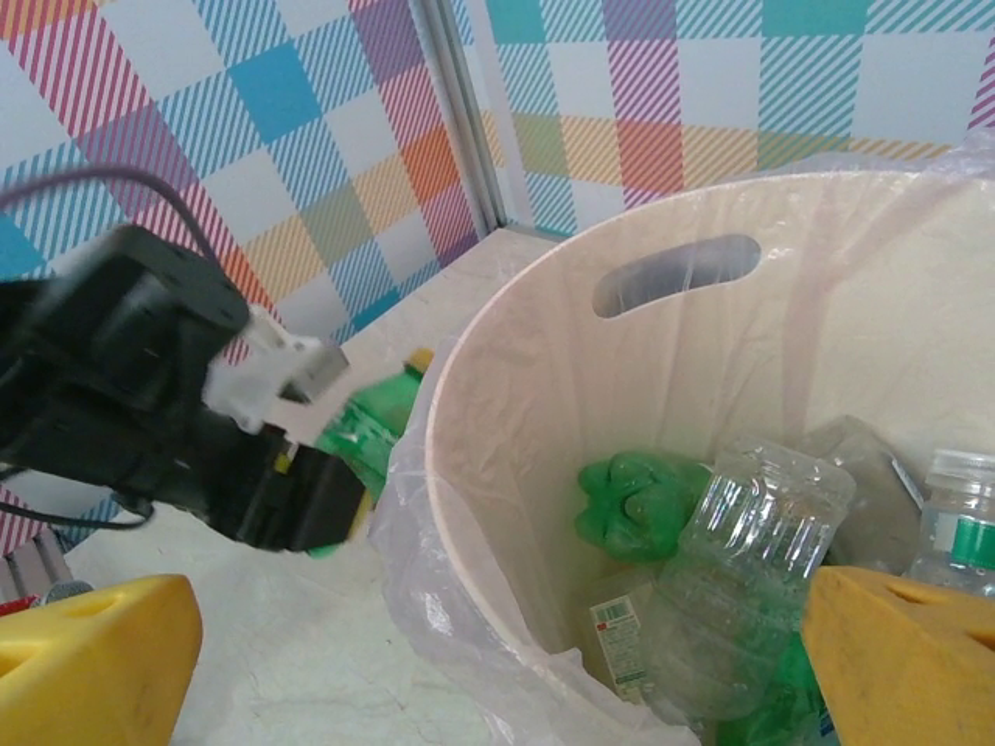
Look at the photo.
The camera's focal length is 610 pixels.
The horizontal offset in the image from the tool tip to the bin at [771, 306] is 0.15 m to the right.
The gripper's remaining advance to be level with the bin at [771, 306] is 0.24 m.
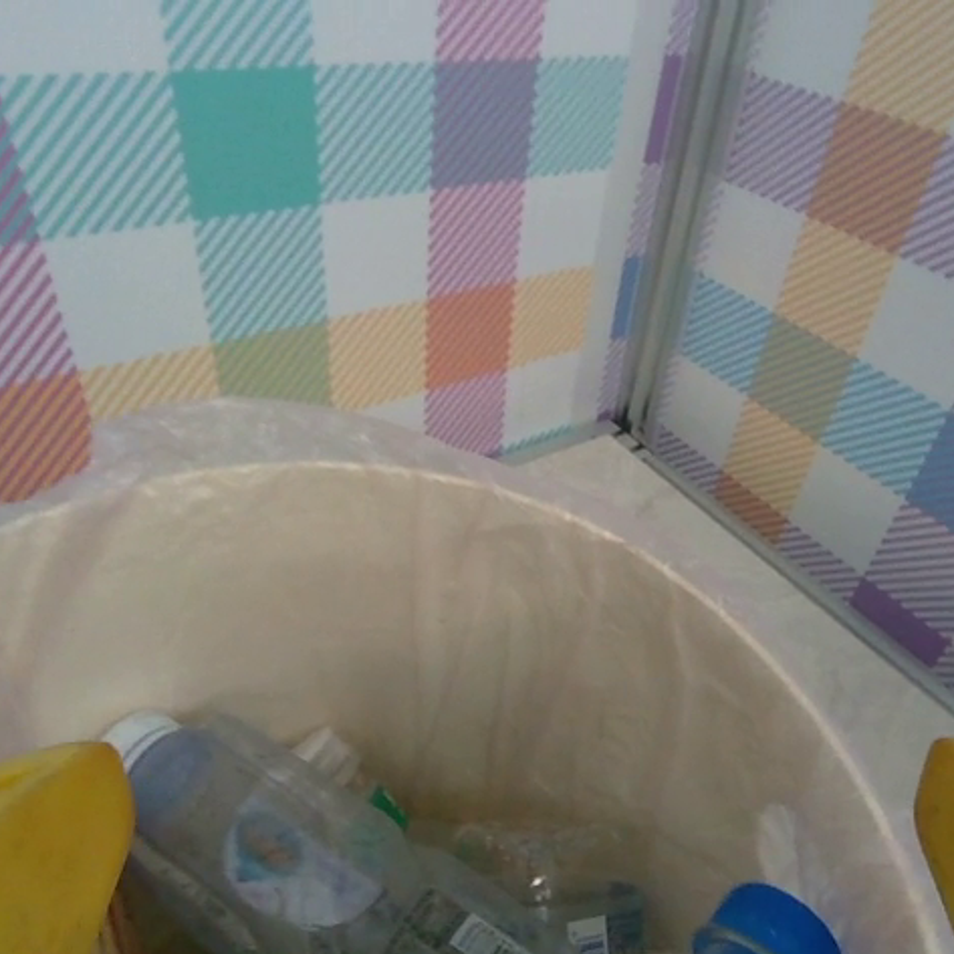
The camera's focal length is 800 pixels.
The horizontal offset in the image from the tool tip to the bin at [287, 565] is 0.08 m to the left.
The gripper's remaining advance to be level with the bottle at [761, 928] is 0.05 m.
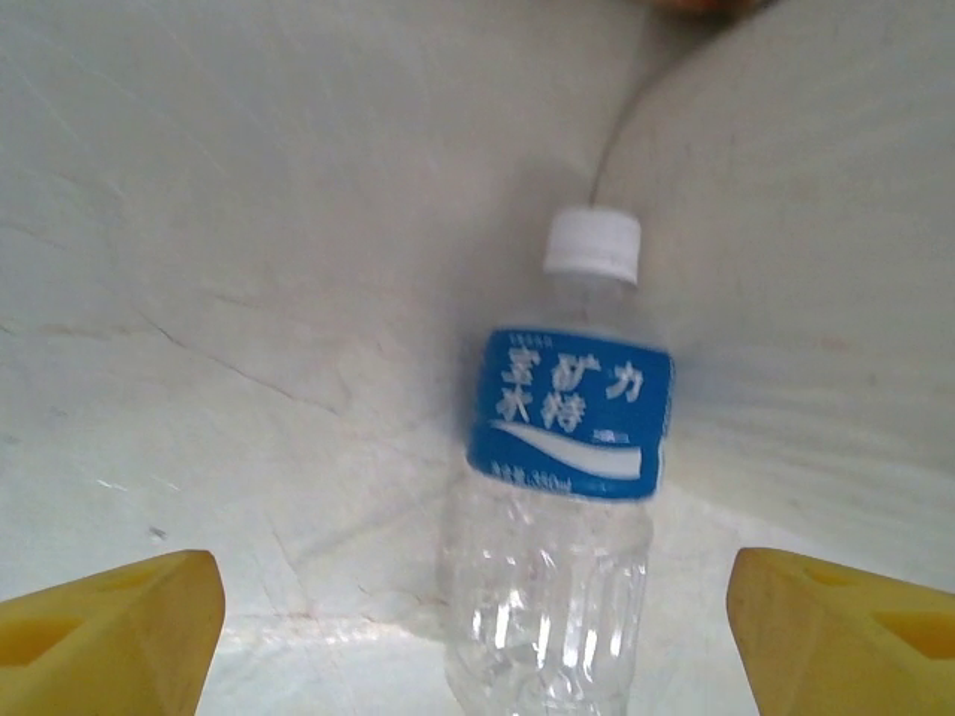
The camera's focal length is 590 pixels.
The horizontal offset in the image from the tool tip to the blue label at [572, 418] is 0.03 m to the right.
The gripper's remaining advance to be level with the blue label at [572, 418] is 0.07 m.
